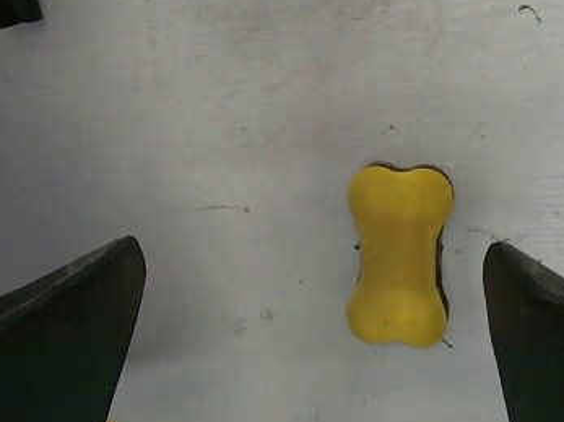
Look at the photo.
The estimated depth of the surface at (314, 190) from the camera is 0.269 m.
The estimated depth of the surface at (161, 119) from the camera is 0.282 m.
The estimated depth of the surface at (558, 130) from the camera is 0.234 m.
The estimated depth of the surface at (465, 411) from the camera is 0.272 m.
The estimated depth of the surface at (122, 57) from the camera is 0.281 m.
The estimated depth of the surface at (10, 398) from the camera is 0.095 m.
